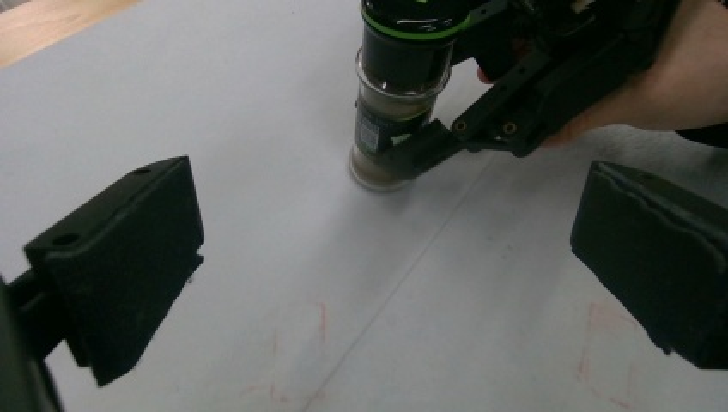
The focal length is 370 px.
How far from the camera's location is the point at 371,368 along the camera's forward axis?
0.565ft

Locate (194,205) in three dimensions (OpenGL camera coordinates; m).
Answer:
(-0.037, 0.000, -0.082)

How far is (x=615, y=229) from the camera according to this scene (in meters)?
0.075

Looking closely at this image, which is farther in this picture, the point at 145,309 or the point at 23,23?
the point at 23,23

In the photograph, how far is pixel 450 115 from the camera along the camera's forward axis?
0.257 meters

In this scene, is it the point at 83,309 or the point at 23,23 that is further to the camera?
the point at 23,23

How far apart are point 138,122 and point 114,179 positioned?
44 mm

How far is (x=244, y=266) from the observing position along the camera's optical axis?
193mm

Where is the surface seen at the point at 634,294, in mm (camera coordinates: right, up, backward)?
(52, -17, -72)

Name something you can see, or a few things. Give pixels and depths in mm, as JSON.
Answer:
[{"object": "spice jar", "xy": [399, 103], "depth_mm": 160}]

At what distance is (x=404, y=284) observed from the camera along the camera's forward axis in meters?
0.194

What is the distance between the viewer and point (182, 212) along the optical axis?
78mm

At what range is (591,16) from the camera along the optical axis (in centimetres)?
14.1

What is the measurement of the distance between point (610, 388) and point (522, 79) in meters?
0.150

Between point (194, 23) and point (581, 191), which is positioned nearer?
point (581, 191)

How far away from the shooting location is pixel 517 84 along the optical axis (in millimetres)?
154

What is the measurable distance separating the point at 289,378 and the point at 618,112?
19.1 centimetres

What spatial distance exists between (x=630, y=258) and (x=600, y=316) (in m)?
0.148
